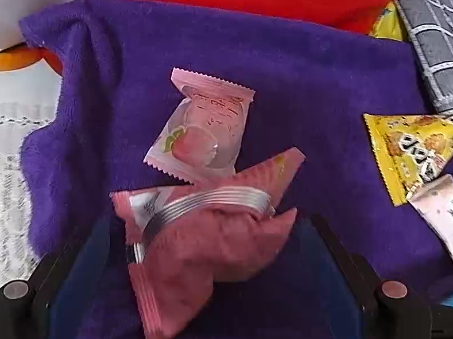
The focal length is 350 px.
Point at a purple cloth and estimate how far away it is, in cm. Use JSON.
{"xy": [314, 78], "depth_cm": 26.2}
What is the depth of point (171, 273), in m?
0.128
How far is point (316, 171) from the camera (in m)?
0.221
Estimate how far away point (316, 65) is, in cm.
26.4
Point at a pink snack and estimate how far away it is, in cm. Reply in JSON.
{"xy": [196, 148], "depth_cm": 18.7}
